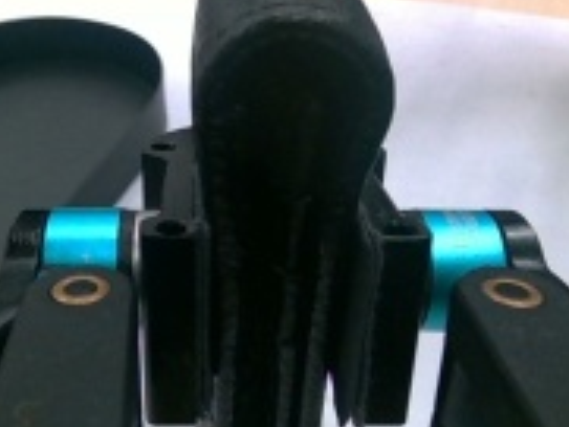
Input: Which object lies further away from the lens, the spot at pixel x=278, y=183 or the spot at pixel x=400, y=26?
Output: The spot at pixel x=400, y=26
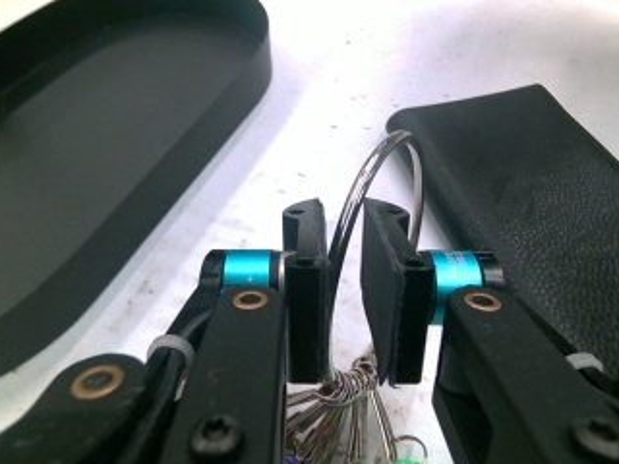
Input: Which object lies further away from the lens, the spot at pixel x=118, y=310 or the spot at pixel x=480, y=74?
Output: The spot at pixel x=480, y=74
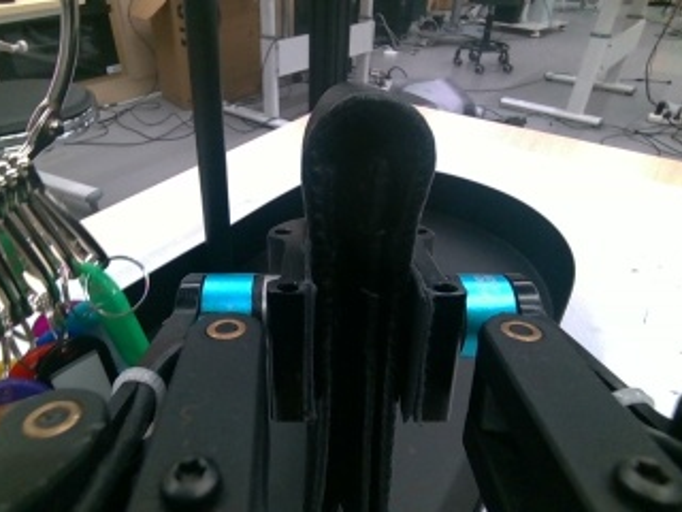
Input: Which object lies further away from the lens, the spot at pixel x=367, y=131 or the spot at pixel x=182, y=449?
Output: The spot at pixel x=367, y=131
